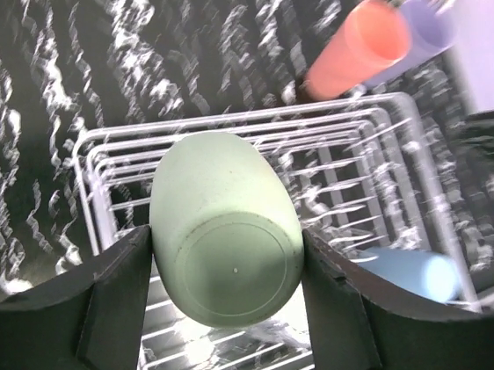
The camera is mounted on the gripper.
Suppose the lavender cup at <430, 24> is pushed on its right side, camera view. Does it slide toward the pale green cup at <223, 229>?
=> yes
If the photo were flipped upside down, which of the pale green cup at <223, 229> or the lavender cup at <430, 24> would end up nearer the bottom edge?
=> the lavender cup
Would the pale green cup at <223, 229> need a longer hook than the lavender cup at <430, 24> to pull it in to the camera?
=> no
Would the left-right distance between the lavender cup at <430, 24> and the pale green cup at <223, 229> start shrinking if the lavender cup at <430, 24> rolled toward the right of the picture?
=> no
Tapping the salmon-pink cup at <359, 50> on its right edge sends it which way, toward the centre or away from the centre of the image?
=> toward the centre
